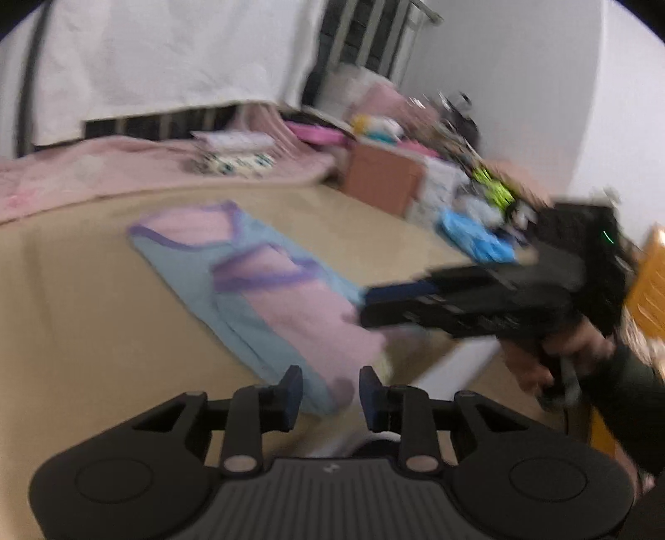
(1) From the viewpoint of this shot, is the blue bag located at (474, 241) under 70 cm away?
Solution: Yes.
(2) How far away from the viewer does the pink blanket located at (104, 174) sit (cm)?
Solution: 43.2 cm.
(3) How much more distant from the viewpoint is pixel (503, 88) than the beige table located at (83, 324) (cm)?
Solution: 69.6 cm.
